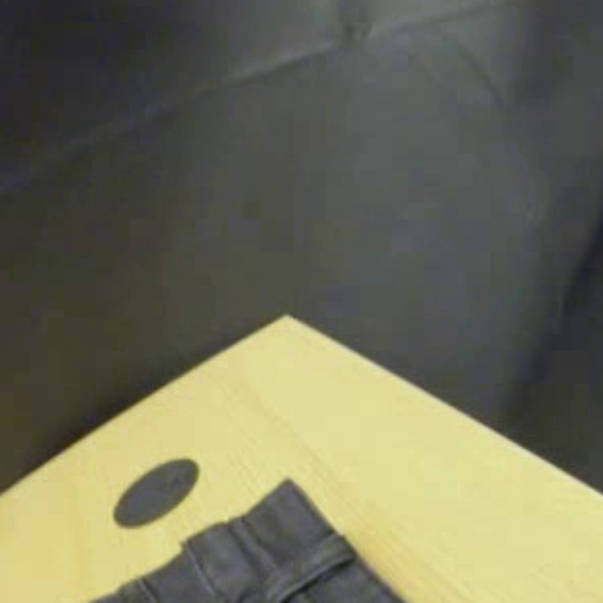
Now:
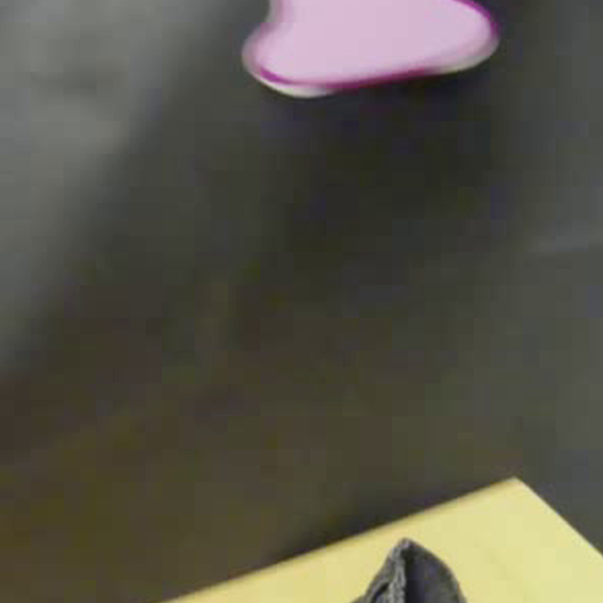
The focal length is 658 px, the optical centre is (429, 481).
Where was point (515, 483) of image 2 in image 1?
[286, 320]
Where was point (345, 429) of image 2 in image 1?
[52, 294]
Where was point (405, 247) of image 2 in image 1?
[67, 93]
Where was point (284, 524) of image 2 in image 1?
[24, 416]
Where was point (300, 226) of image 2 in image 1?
out of view
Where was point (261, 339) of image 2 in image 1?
out of view
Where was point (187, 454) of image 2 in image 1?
out of view
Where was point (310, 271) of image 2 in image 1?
out of view
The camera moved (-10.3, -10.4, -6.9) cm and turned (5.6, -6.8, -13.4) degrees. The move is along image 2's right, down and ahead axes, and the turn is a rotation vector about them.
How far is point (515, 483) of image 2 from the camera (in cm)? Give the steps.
In image 1: (286, 320)
Lens distortion: too large to triangulate
Depth by eye ≈ 54.3 cm
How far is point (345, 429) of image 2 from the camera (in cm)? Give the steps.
In image 1: (52, 294)
Lens distortion: too large to triangulate
Depth by eye ≈ 46.4 cm
